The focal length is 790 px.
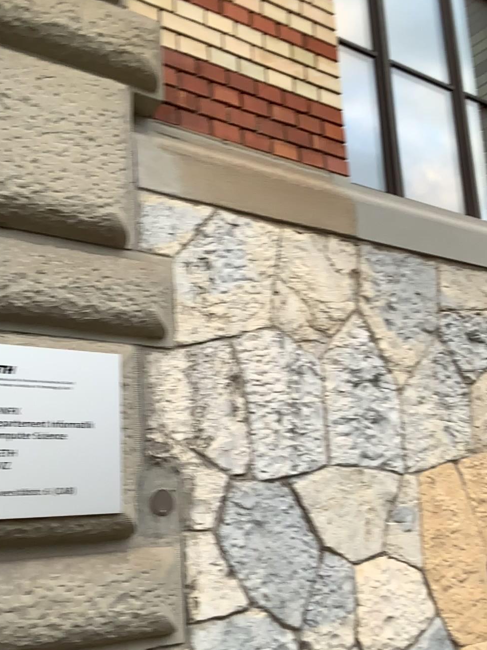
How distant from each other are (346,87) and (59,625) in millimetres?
2426

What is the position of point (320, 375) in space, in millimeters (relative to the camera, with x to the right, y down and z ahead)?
(254, 165, 2592)

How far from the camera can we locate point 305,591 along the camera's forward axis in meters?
2.35

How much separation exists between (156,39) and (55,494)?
4.68 feet

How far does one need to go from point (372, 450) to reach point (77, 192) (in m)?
1.28

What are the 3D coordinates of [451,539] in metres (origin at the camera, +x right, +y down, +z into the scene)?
(0.74, 0.76, 2.79)

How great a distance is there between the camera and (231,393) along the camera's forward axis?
2.36m

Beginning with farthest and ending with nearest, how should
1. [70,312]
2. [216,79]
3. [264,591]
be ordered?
[216,79], [264,591], [70,312]

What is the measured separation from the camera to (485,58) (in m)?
4.55

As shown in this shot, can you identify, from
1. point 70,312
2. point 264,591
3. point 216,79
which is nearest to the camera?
point 70,312

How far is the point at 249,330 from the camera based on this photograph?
2460 mm

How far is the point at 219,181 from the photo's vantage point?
2.52 metres

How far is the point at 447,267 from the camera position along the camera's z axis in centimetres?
315

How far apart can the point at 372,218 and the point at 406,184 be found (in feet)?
3.66

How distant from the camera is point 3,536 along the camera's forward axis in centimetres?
181

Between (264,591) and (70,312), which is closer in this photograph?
(70,312)

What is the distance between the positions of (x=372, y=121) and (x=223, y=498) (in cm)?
206

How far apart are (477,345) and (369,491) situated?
89 cm

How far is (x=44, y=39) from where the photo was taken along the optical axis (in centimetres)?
219

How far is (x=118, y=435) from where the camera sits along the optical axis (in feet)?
6.60

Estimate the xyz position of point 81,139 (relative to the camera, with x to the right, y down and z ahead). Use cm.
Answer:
(-44, -50, 216)

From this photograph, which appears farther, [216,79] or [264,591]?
[216,79]
